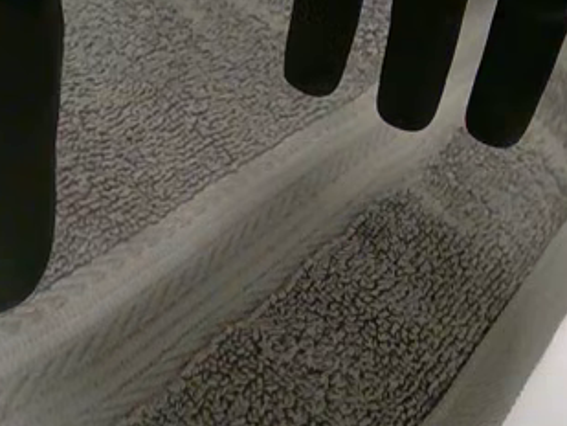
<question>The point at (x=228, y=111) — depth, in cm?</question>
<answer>Its depth is about 24.5 cm.</answer>
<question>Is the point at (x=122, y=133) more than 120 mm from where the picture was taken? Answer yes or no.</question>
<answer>yes</answer>
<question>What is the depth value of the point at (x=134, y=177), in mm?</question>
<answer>I'd estimate 219 mm.</answer>
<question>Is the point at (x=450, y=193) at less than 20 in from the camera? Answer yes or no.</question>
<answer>yes</answer>
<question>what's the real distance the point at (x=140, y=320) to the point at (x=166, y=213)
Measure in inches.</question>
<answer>Looks like 1.5 in.</answer>
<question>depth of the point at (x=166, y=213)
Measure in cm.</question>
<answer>Roughly 21.2 cm.</answer>
